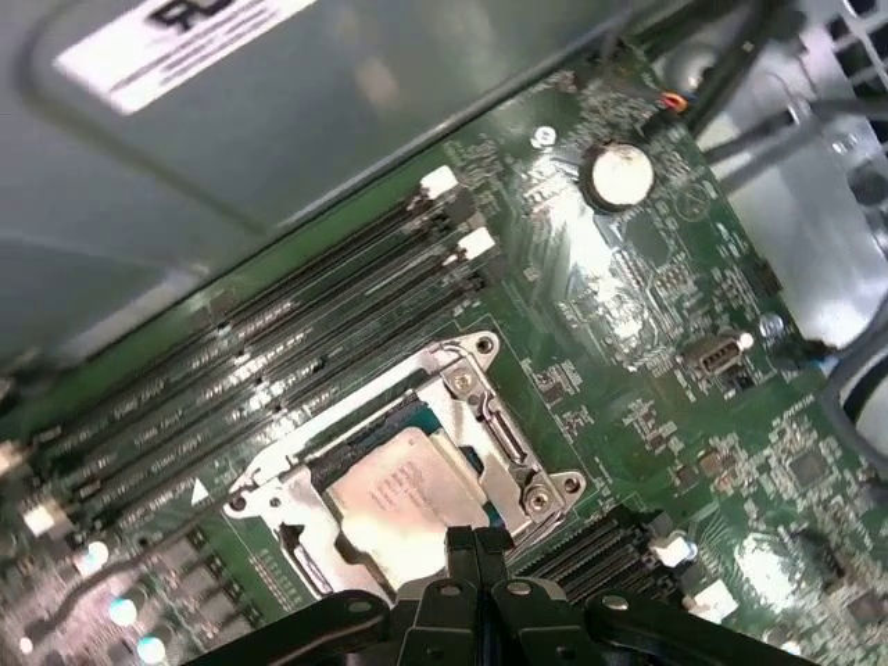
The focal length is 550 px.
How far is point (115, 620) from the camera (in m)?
0.167
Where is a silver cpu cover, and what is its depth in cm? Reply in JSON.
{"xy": [358, 521], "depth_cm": 17.2}
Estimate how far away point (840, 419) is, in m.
0.181
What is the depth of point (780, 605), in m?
0.195
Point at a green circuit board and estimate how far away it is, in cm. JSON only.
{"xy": [600, 305], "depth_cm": 18.3}
